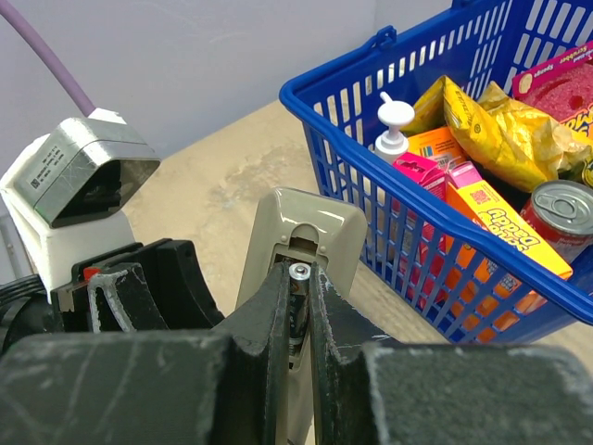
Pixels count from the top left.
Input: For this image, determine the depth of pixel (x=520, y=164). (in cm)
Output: approximately 38 centimetres
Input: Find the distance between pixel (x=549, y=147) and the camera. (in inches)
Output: approximately 16 inches
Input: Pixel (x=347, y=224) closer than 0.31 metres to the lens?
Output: yes
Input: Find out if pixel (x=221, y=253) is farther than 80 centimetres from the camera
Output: no
